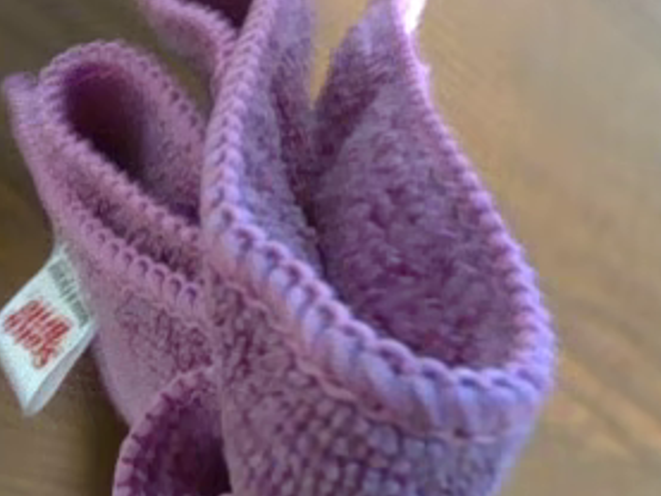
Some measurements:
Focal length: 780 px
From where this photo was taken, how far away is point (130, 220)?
approximately 12.3 centimetres

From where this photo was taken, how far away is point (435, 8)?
approximately 28.6 centimetres

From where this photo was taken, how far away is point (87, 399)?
approximately 18.6 centimetres

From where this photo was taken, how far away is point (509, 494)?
approximately 28.8 centimetres

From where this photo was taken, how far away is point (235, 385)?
approximately 6.9 centimetres

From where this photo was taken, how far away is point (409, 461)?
approximately 6.3 centimetres

